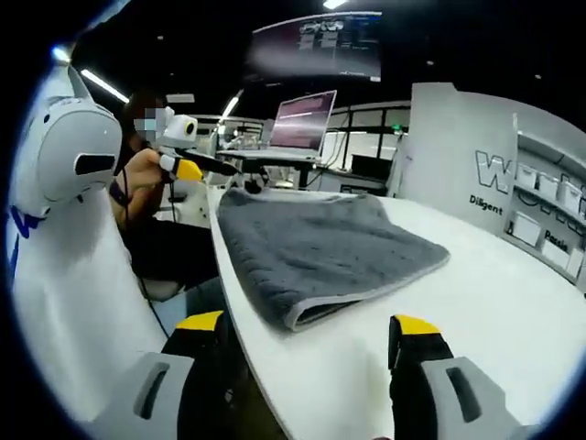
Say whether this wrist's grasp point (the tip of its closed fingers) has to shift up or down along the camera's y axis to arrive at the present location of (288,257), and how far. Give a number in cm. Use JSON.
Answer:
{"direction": "up", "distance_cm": 2.5}

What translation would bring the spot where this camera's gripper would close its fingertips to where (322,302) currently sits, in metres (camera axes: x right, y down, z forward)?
(0.003, -0.002, 0.003)

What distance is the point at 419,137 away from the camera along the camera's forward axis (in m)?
2.288

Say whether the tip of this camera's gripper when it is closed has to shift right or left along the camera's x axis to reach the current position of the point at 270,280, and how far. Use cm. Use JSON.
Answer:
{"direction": "left", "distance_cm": 3.7}

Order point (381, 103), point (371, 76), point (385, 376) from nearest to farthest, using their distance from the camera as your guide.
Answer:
point (385, 376) < point (371, 76) < point (381, 103)

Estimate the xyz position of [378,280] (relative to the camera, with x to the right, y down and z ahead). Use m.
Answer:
(0.082, 0.056, 0.193)

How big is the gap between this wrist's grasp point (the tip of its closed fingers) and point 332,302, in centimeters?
1.4

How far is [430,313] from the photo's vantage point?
0.157 m

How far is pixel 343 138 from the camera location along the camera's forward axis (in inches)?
182.90

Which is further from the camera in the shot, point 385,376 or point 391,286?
point 391,286

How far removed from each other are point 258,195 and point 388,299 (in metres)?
0.467

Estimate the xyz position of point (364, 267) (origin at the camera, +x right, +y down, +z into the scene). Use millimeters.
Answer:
(73, 46, 215)

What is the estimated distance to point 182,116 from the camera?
26.3 centimetres

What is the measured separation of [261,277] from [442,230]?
2.008 feet

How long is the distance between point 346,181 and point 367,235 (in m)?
2.198

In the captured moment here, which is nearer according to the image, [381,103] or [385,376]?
[385,376]

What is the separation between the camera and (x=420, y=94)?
6.838ft

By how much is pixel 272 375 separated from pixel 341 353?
5.1 cm

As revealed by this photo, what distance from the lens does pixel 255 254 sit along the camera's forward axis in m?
0.186

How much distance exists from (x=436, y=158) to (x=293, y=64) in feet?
8.397

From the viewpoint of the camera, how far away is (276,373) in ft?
0.309

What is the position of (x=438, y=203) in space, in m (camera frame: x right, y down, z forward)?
(1.919, -0.338, 2.251)

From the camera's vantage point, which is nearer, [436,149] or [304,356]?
[304,356]

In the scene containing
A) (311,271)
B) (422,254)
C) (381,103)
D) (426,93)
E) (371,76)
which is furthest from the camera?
(381,103)

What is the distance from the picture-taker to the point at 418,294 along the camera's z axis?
0.189 metres

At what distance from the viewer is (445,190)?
7.013ft

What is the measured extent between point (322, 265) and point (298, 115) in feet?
2.170
